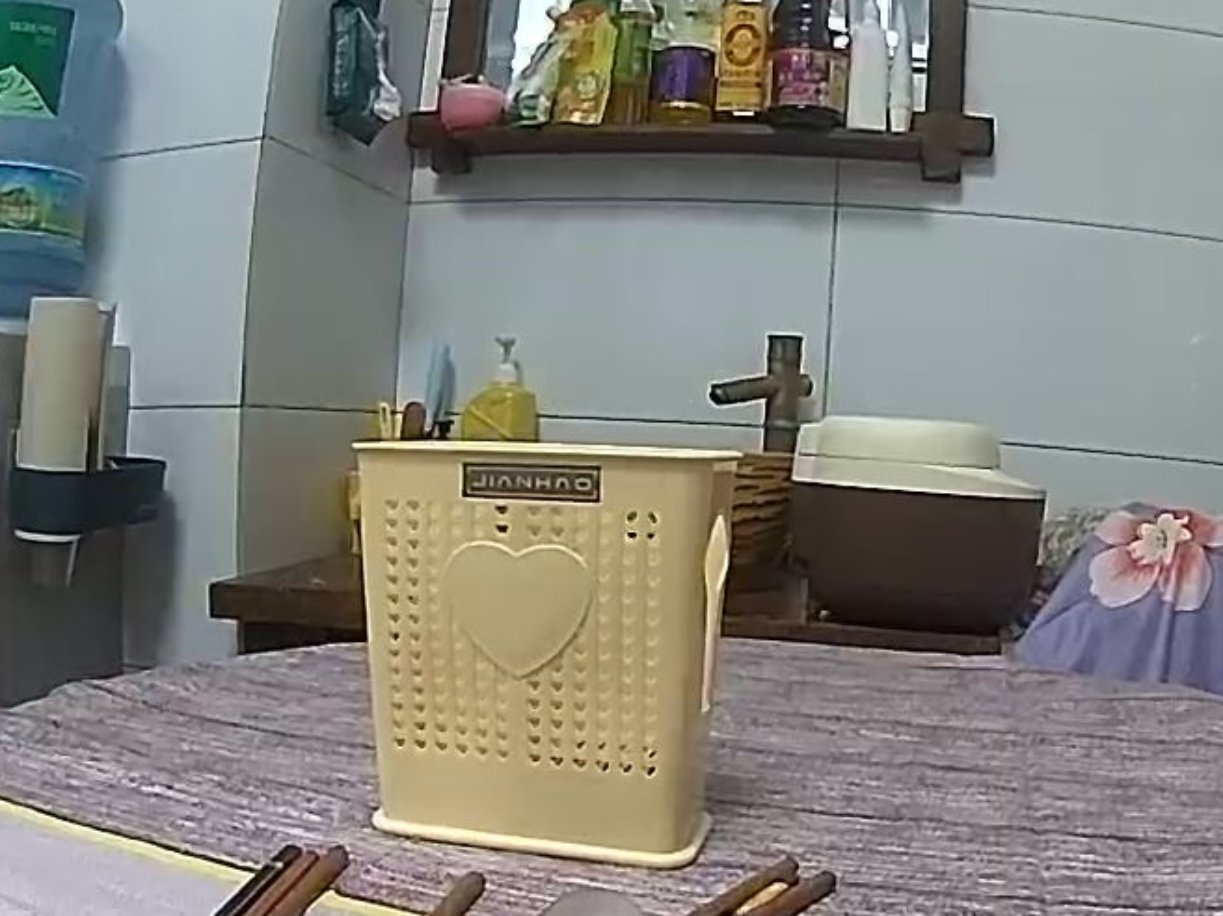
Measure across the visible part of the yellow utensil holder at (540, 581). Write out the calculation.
True size ~ 13.3 cm
Edges: (369, 644), (715, 660)
Size in the image = sqrt((715 - 369)**2 + (660 - 644)**2) = 346 px
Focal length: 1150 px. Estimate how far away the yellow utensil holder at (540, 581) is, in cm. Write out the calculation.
Distance from the camera = focal length * true size / size in the image = 1150 * 13.3 / 346 = 44.2 cm
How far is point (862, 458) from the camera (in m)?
0.981
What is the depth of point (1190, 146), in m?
1.335
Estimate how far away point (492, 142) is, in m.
1.379
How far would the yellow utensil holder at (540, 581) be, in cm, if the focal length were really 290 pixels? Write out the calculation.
Distance from the camera = focal length * true size / size in the image = 290 * 13.3 / 346 = 11.1 cm
